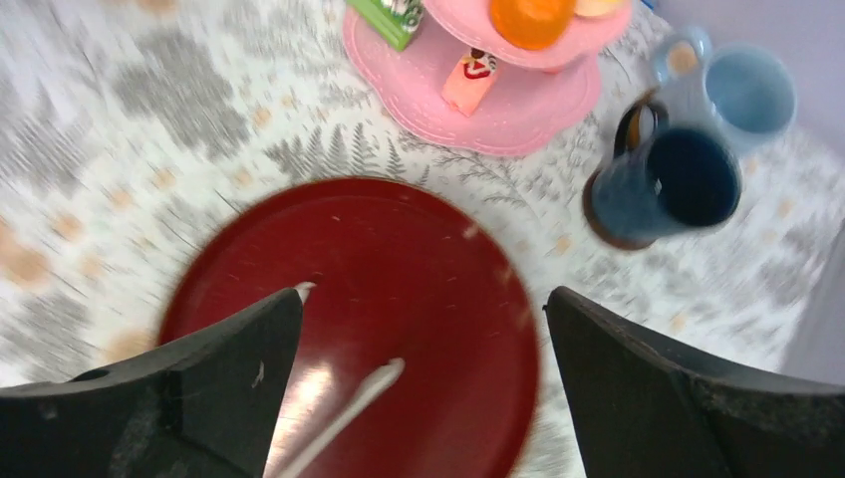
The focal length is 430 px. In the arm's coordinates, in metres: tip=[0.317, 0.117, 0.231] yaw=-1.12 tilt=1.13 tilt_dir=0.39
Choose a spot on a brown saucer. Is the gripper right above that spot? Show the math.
Brown saucer: at (623, 244)
Where the gripper would land: (392, 331)
Error right in the image ≈ 0.225 m
Error up in the image ≈ 0.084 m
Image right, in the arm's axes = (cos(yaw), sin(yaw)) = (cos(-1.12), sin(-1.12)) = (0.436, -0.900)
Image up, in the arm's axes = (-sin(yaw), cos(yaw)) = (0.900, 0.436)
Move = error right × image right + error up × image up = 0.225 × (0.436, -0.900) + 0.084 × (0.900, 0.436) = (0.174, -0.166) m
New position = tip + move = (0.317, 0.117) + (0.174, -0.166) = (0.491, -0.049) m
Distance to move = √(0.174² + (-0.166)²) = 0.240 m
Lined up (within 0.02 m)? 0.240 ≥ 0.02, so no
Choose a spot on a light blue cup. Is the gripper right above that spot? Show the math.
Light blue cup: at (731, 99)
Where the gripper would land: (392, 331)
Error right in the image ≈ 0.302 m
Error up in the image ≈ 0.204 m
Image right, in the arm's axes = (cos(yaw), sin(yaw)) = (cos(-1.12), sin(-1.12)) = (0.436, -0.900)
Image up, in the arm's axes = (-sin(yaw), cos(yaw)) = (0.900, 0.436)
Move = error right × image right + error up × image up = 0.302 × (0.436, -0.900) + 0.204 × (0.900, 0.436) = (0.315, -0.183) m
New position = tip + move = (0.317, 0.117) + (0.315, -0.183) = (0.632, -0.066) m
Distance to move = √(0.315² + (-0.183)²) = 0.364 m
Lined up (within 0.02 m)? 0.364 ≥ 0.02, so no
